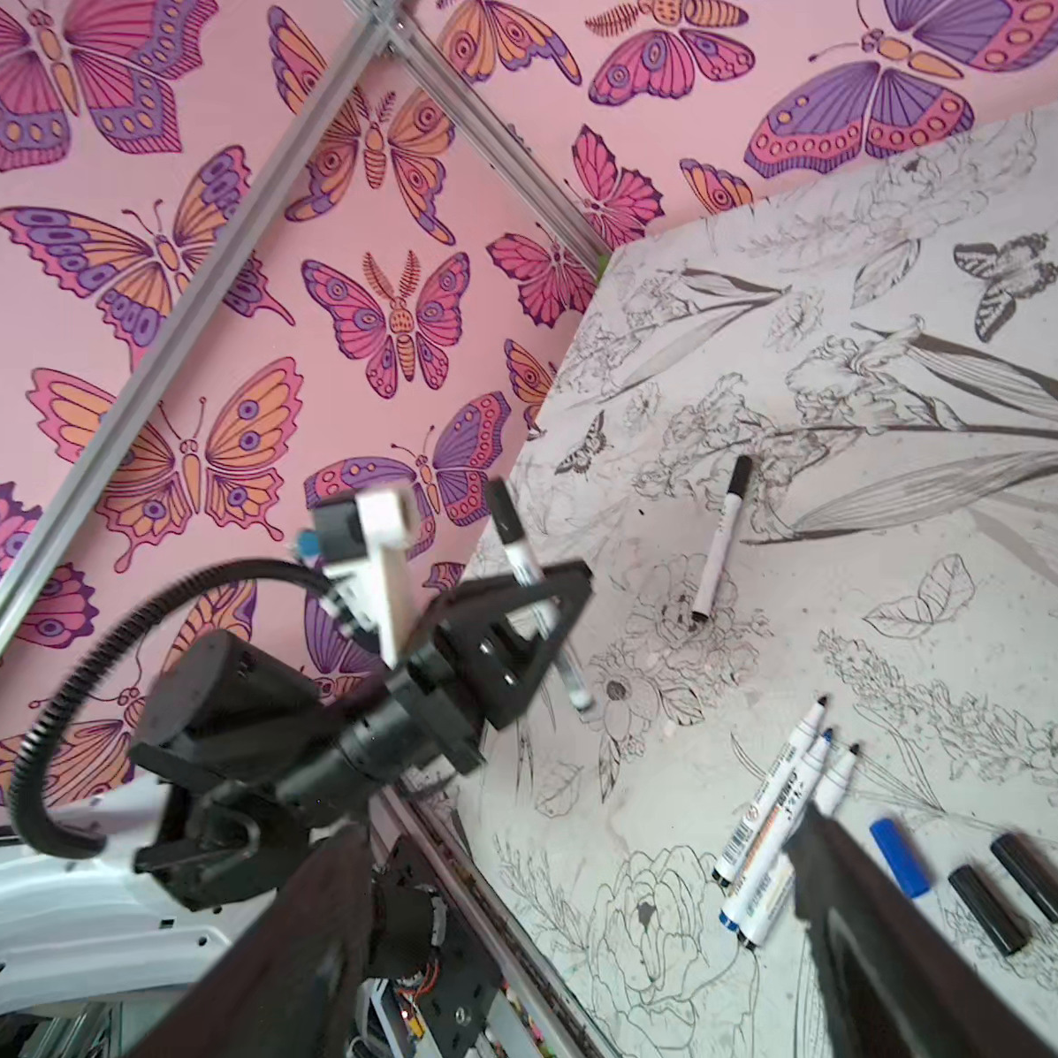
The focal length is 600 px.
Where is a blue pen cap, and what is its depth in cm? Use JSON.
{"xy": [889, 837], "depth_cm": 31.7}
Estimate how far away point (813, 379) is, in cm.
49.9
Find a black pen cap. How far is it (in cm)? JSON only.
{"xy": [1013, 852], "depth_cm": 28.0}
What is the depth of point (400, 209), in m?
0.741
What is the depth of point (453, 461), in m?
0.818
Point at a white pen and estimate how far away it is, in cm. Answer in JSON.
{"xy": [742, 466], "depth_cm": 49.9}
